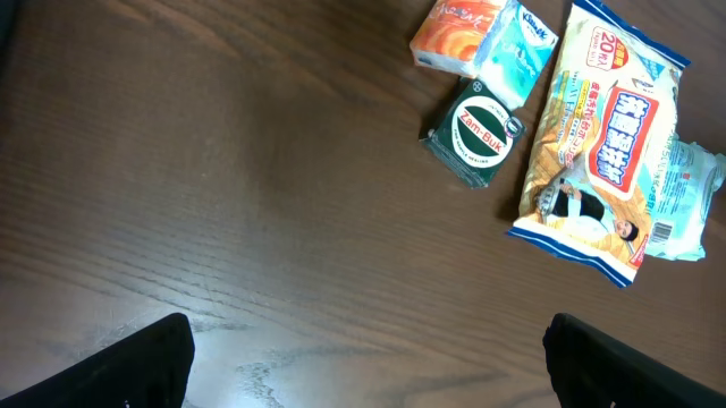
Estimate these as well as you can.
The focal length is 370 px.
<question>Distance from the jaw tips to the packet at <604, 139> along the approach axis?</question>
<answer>0.224 metres.</answer>
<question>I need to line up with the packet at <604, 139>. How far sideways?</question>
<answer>Right by 0.197 metres.</answer>
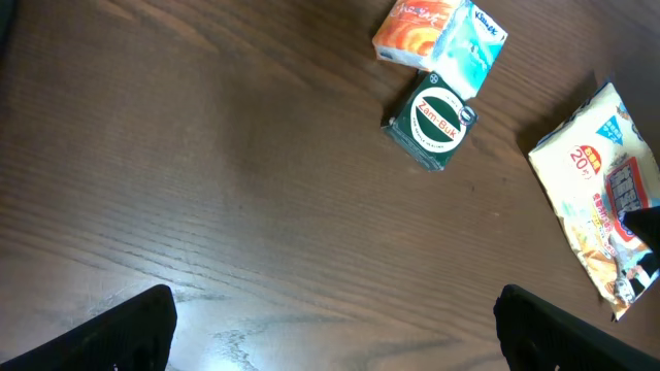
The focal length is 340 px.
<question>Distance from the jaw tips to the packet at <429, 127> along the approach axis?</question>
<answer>0.207 metres.</answer>
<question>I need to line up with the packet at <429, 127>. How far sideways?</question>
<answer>Right by 0.083 metres.</answer>
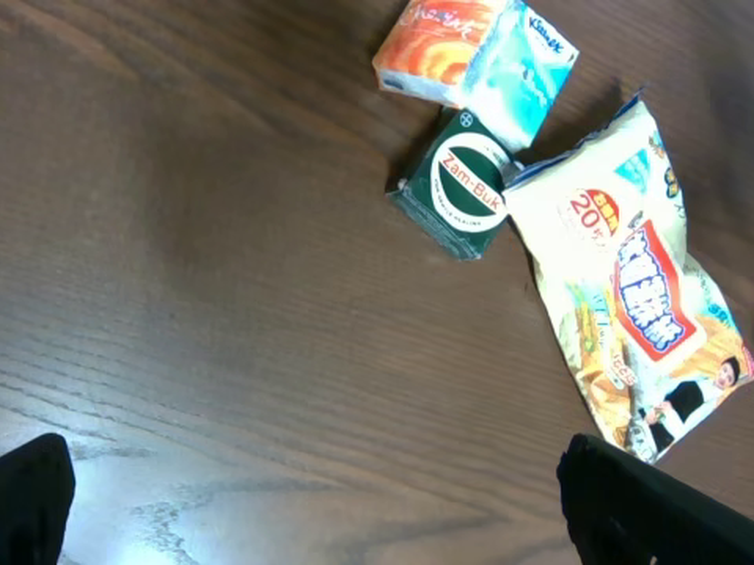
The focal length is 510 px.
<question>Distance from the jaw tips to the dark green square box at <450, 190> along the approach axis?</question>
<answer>0.206 metres.</answer>
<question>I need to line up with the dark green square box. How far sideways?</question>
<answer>Right by 0.077 metres.</answer>
